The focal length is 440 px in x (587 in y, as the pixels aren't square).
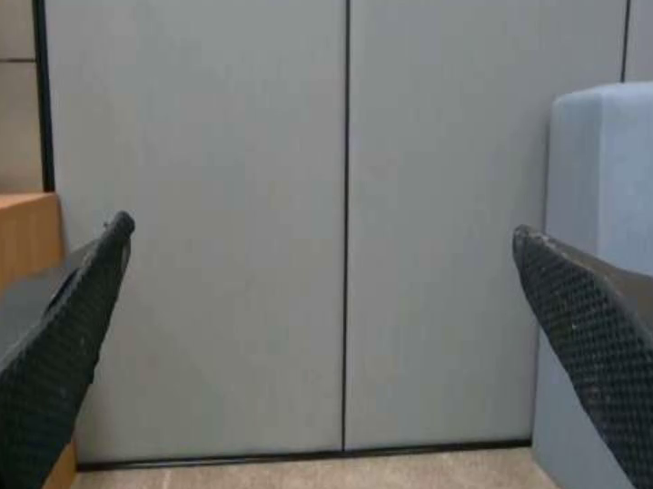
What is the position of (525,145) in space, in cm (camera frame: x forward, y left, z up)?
(86.1, -37.1, 14.0)

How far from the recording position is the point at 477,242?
866mm

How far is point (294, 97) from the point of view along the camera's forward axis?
80.2 cm

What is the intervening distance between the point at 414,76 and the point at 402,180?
0.468 ft

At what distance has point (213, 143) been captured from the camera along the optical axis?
0.791 m

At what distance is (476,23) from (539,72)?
14.0 cm

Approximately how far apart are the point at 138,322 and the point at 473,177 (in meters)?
0.659

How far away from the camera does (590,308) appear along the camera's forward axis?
99 mm

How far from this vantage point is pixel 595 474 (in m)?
0.740

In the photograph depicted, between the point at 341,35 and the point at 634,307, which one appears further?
the point at 341,35

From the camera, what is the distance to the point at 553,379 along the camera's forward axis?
0.843 metres

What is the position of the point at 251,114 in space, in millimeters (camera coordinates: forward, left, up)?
(795, 137, 178)

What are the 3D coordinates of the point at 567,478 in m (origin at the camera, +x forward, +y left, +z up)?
(0.806, -0.419, -0.307)

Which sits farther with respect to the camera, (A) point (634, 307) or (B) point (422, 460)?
(B) point (422, 460)

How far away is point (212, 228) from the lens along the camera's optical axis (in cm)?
80.3

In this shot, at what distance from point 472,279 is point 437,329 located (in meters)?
0.098

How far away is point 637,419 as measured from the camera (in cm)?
8.8

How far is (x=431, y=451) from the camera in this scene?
2.919 feet

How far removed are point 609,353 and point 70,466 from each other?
0.932 metres

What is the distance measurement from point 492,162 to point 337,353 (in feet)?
1.300
